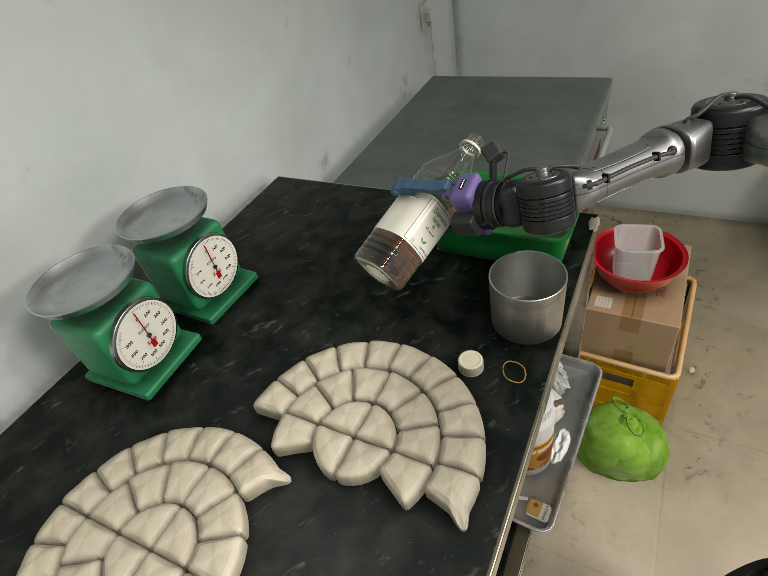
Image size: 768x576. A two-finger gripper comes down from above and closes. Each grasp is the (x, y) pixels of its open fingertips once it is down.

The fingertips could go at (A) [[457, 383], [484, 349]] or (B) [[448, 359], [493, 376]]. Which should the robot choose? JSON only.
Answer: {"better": "B", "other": "blocked"}

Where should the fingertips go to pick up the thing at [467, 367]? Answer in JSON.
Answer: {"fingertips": [[451, 367], [491, 365]]}

